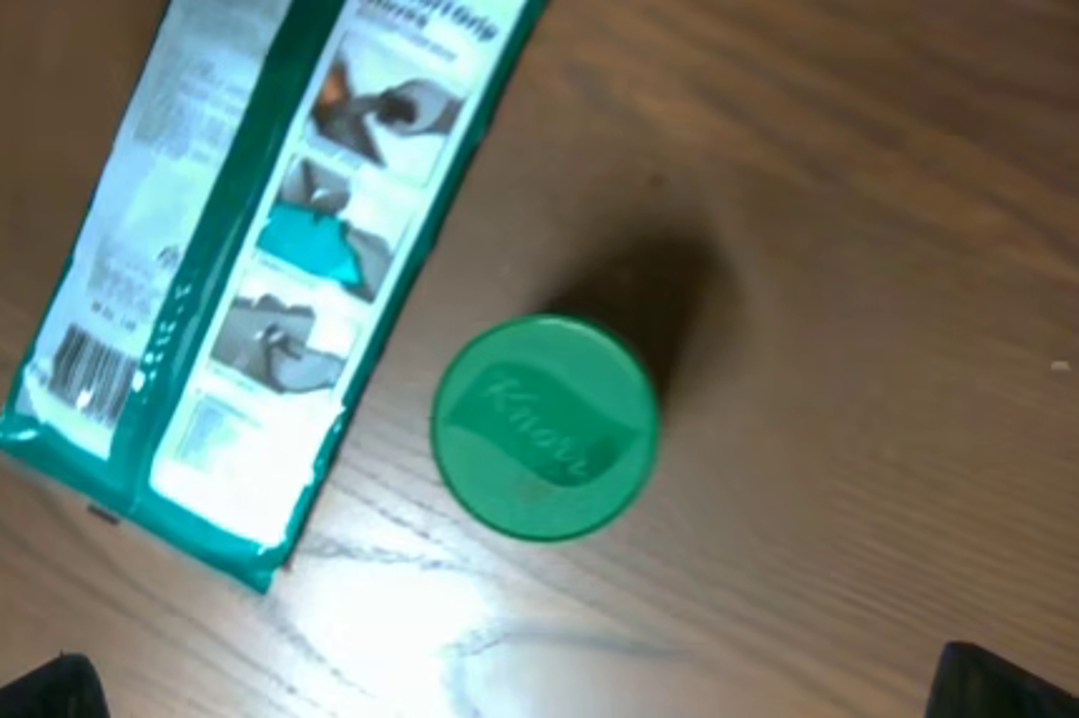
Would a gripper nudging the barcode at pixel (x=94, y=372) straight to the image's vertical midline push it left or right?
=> Right
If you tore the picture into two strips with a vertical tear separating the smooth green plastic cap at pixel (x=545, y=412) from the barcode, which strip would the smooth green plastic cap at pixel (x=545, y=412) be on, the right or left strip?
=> Right
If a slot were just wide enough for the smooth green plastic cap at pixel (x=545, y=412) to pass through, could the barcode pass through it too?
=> Yes
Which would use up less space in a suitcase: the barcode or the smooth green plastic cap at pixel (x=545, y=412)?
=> The barcode
